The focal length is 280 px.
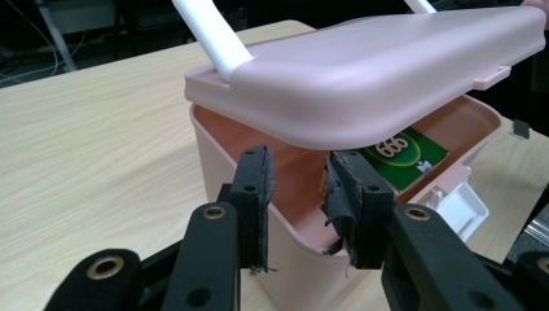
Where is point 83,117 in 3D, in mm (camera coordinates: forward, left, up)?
(385, 264, 53)

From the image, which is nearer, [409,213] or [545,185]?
[409,213]

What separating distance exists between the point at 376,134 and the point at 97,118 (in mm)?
403

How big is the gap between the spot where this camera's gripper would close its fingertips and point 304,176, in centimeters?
22.1

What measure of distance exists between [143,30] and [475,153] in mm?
1280

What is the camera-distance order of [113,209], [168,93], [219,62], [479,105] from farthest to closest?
[168,93]
[113,209]
[479,105]
[219,62]

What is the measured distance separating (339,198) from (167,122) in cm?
35.4

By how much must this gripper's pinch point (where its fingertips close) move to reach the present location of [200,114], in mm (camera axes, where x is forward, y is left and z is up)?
(104, 67, 39)

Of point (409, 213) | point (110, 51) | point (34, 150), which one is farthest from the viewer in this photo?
point (110, 51)

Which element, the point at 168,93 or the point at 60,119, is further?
the point at 168,93

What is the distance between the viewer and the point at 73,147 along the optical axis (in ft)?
1.126

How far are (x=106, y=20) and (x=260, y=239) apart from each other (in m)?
1.748

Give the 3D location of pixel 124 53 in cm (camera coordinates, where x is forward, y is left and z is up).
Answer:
(172.9, 92.7, 63.1)

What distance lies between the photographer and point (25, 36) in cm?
155.9

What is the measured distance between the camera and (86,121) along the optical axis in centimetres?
38.0

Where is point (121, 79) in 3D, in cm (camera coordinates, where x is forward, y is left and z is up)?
(45.9, 25.2, 12.5)

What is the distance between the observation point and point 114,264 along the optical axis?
0.058 metres

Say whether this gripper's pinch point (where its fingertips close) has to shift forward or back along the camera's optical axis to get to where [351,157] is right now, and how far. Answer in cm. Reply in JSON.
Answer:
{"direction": "back", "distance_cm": 1.7}

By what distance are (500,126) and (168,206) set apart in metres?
0.309

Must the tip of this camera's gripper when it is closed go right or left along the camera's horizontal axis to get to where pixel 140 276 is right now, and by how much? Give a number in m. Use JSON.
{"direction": "left", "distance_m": 0.038}

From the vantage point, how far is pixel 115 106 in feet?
1.333

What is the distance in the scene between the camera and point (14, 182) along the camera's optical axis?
30.1 centimetres

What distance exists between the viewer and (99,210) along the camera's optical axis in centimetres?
28.4

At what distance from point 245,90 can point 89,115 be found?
34.8cm

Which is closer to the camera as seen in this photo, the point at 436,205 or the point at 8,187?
the point at 436,205

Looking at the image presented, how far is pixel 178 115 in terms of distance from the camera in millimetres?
402

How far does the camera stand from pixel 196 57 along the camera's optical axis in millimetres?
533
